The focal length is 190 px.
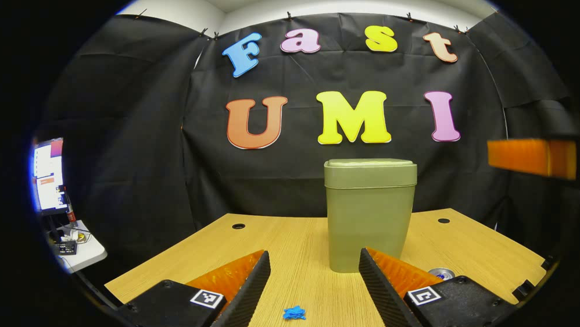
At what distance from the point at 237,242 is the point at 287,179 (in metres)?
0.393

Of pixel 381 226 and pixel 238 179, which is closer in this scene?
pixel 381 226

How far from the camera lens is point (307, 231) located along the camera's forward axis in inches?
22.63

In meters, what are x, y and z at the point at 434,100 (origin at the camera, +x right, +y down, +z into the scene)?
(0.657, -0.362, 0.635)

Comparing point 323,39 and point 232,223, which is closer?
point 232,223

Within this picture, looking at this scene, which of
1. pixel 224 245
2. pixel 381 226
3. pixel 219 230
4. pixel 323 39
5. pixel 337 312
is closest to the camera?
pixel 337 312

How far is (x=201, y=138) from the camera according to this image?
2.807 ft

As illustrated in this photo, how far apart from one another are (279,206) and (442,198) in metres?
0.777

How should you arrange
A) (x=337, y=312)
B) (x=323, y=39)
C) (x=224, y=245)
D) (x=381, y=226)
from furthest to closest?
(x=323, y=39) → (x=224, y=245) → (x=381, y=226) → (x=337, y=312)

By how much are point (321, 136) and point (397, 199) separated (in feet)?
1.793

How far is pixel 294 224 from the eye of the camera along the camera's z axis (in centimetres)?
64.3

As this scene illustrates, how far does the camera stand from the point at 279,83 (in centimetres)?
84.3

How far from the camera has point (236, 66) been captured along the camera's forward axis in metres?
0.865

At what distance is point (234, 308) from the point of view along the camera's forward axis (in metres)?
0.064

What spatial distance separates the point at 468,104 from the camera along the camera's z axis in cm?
57.3

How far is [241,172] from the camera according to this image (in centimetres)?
83.5

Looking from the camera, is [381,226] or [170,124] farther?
[170,124]

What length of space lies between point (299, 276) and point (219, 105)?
0.892 metres

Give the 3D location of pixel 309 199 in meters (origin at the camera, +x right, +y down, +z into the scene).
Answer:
(0.083, 0.180, 0.795)

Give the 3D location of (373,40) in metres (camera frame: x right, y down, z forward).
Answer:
(0.407, -0.781, 0.730)

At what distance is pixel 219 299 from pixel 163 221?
0.904 meters

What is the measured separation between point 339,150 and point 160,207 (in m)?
0.892

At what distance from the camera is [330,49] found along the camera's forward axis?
0.802 meters
